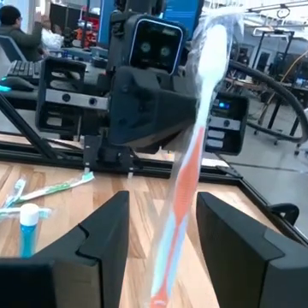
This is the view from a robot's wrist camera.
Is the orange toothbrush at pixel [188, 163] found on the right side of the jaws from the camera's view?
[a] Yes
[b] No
[a] Yes
